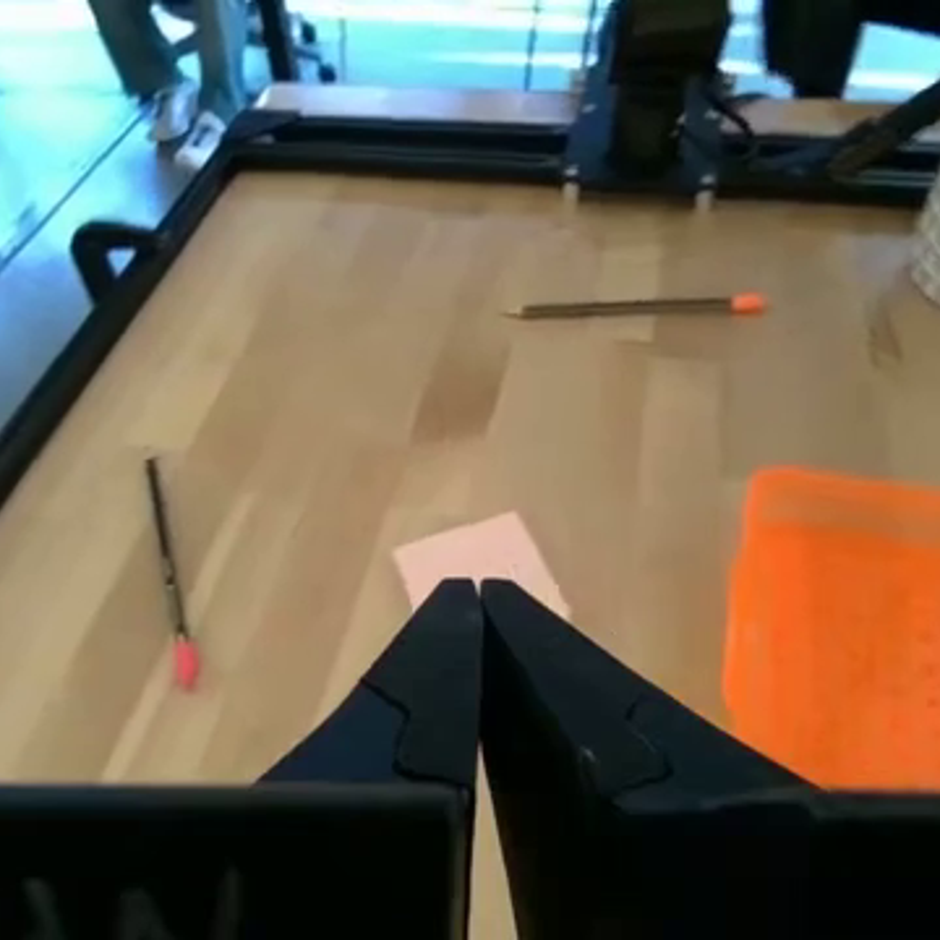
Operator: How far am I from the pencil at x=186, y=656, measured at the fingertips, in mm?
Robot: 365
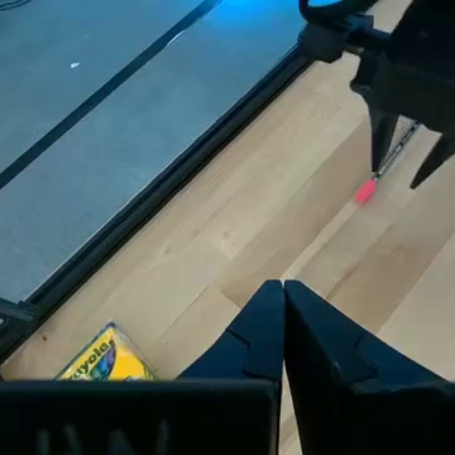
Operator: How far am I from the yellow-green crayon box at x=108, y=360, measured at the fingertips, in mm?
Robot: 268
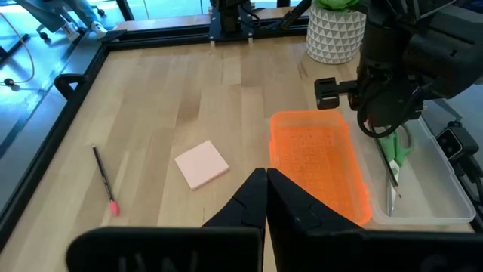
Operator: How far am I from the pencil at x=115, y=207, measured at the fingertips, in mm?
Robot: 384
